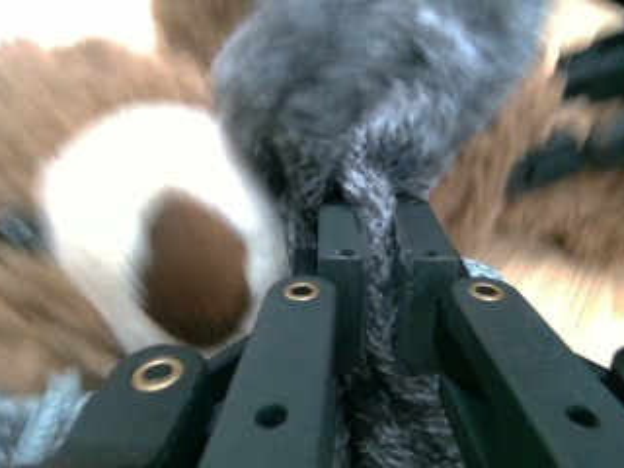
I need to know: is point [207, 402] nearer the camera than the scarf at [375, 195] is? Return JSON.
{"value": true}
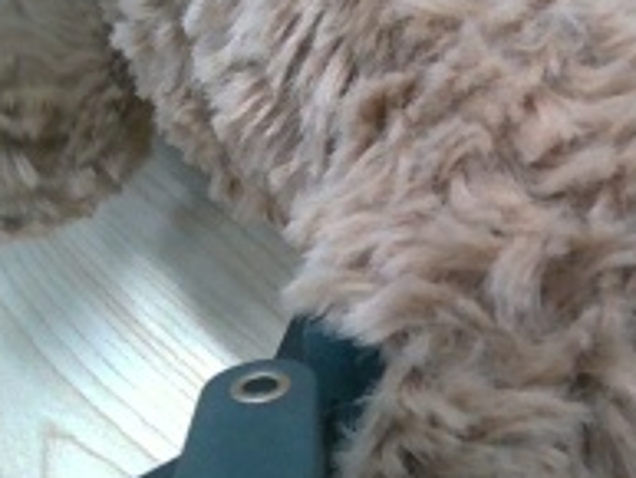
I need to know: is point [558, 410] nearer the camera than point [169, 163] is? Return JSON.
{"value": true}
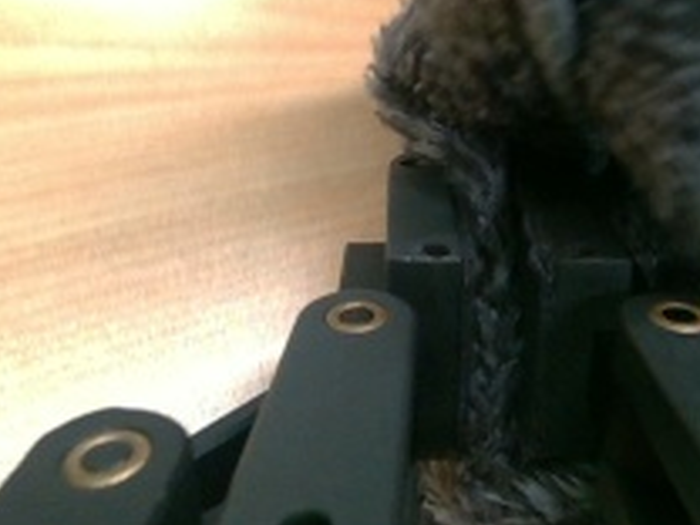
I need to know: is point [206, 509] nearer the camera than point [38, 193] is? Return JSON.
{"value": true}
